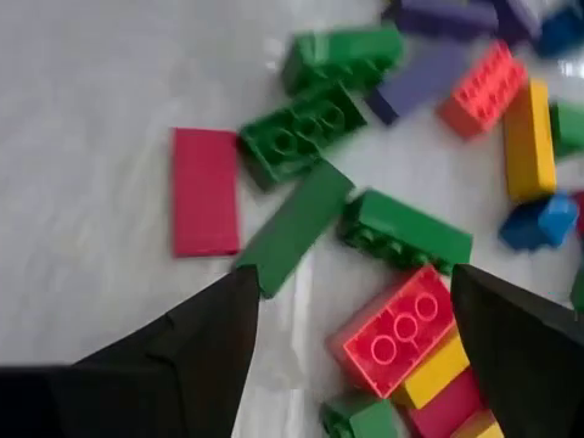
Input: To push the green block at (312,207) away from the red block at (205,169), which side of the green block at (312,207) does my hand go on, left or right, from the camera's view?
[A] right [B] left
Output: B
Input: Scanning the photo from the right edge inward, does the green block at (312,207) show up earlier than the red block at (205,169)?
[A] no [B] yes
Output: B
